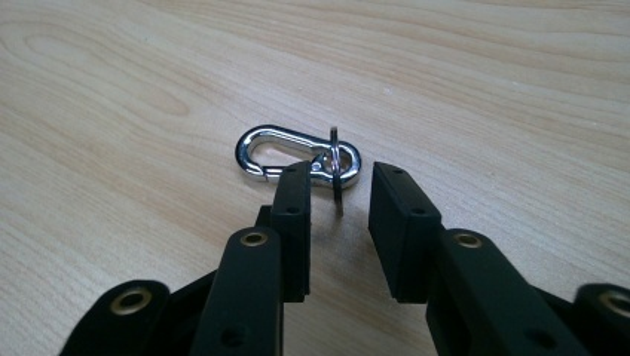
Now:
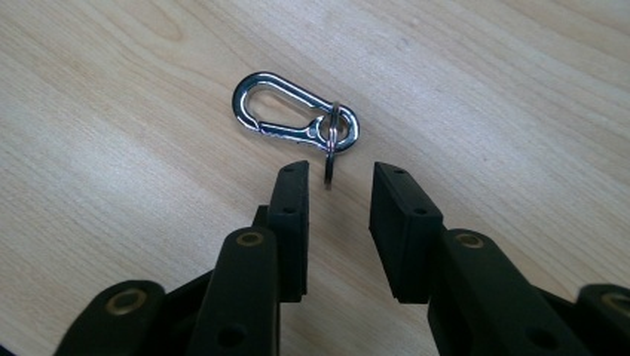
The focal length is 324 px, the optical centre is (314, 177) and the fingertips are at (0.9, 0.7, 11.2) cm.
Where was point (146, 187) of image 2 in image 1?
[147, 249]
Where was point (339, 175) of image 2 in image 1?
[347, 208]
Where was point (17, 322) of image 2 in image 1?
out of view
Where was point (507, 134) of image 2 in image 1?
[506, 148]
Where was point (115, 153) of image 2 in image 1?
[118, 219]
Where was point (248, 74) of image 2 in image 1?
[249, 130]
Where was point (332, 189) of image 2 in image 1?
[341, 222]
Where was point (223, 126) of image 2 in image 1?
[228, 180]
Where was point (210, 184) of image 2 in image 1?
[215, 237]
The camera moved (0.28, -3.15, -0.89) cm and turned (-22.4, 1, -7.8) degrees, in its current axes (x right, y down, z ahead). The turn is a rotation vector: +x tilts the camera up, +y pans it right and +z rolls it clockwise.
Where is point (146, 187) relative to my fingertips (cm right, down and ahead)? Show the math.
Same point in image 1: (147, 249)
Lens distortion: small
Without the rotation = (147, 249) rotated by (22.4, -1, 7.8) degrees = (139, 97)
Parallax in y = 97 - 187 = -90 px
Pixels from centre = 97 - 177 = -80 px
Depth = (focal length * move down - pixels from centre * move ahead) / parallax = (324 * (-3.15) - (-80) * (-0.89)) / (-90) = (-1020.6 - 71.2) / (-90) = -1091.8 / (-90) = 12.1 cm
Right of the camera = (x - centre x) * depth / focal length = (146 - 314) * 12.1 / 324 = -6.3 cm
Down from the camera = (y - centre y) * depth / focal length = (187 - 177) * 12.1 / 324 = 0.4 cm
From the fingertips = (right, down, depth) - fingertips = (-6.3, 0.4, 12.1) - (0.9, 0.7, 11.2) = (-7.2, -0.3, 0.9) cm
Would the fingertips close on that exact spot? no
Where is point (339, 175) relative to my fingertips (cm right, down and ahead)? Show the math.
Same point in image 1: (347, 208)
Lens distortion: small
Without the rotation = (347, 208) rotated by (22.4, -1, 7.8) degrees = (347, 83)
Parallax in y = 83 - 175 = -92 px
Pixels from centre = 83 - 177 = -94 px
Depth = (focal length * move down - pixels from centre * move ahead) / parallax = (324 * (-3.15) - (-94) * (-0.89)) / (-92) = (-1020.6 - 83.66) / (-92) = -1104.26 / (-92) = 12.0 cm
Right of the camera = (x - centre x) * depth / focal length = (339 - 314) * 12.0 / 324 = 0.9 cm
Down from the camera = (y - centre y) * depth / focal length = (175 - 177) * 12.0 / 324 = -0.1 cm
From the fingertips = (right, down, depth) - fingertips = (0.9, -0.1, 12.0) - (0.9, 0.7, 11.2) = (0.0, -0.8, 0.8) cm
Would the fingertips close on that exact spot? maybe
